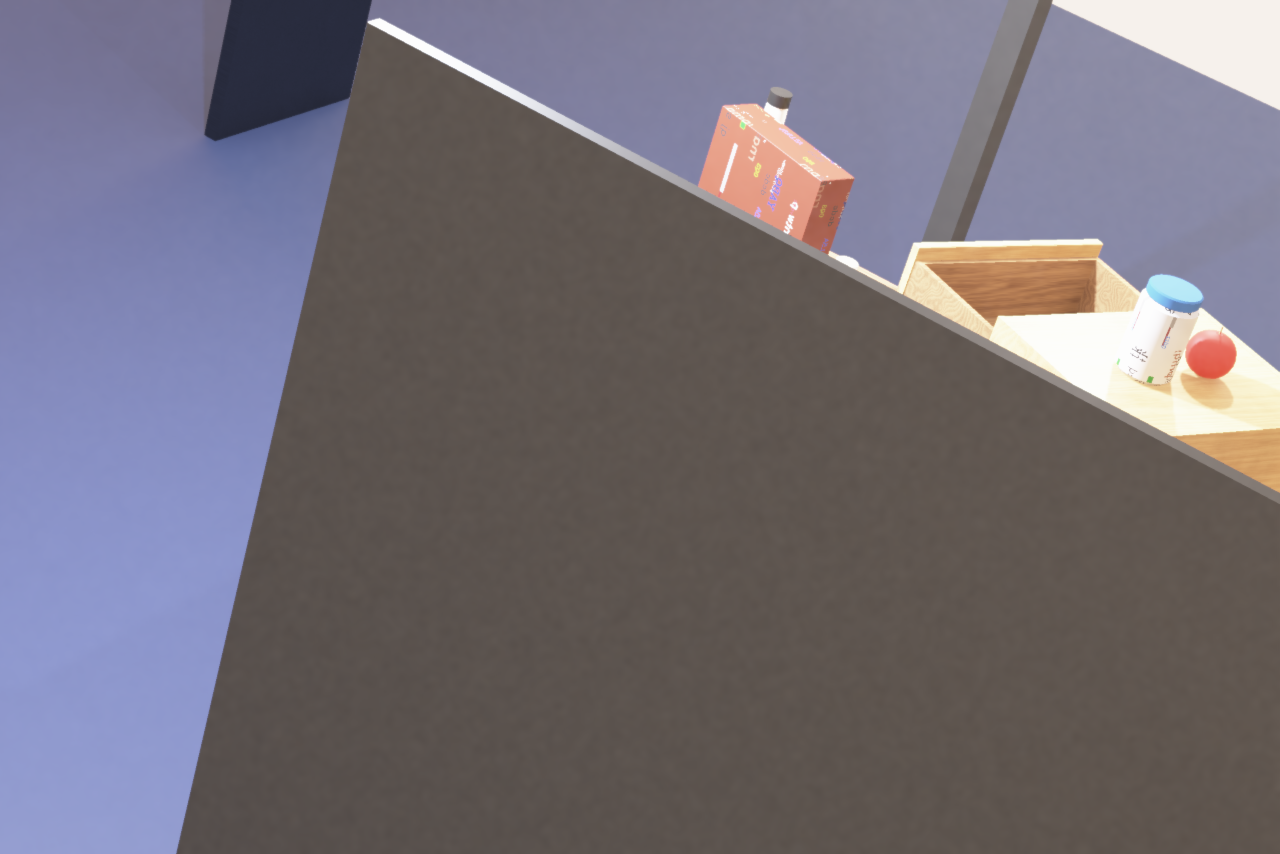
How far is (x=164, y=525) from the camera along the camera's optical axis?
4191 millimetres

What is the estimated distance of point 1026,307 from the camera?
3399 mm

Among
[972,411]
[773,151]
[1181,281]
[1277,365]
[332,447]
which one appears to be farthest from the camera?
[1277,365]

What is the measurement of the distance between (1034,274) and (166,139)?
2.521 meters

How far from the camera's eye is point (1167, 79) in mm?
7359

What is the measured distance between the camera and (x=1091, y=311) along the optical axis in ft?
11.239

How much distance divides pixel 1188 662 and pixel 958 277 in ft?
3.373

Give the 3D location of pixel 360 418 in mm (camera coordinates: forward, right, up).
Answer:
(2808, -301, 9)

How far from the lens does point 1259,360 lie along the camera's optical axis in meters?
3.201

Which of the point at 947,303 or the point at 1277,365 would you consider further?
the point at 1277,365

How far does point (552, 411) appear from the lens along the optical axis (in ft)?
8.743

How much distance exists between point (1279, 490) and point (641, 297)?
97.2 cm

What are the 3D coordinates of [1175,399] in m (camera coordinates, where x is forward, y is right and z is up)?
(3.044, 0.626, 0.032)

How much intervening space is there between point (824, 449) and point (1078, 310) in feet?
3.418

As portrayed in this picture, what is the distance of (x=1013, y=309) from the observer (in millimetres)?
3389

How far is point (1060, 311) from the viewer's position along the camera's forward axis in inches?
135.31

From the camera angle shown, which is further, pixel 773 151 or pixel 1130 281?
pixel 1130 281
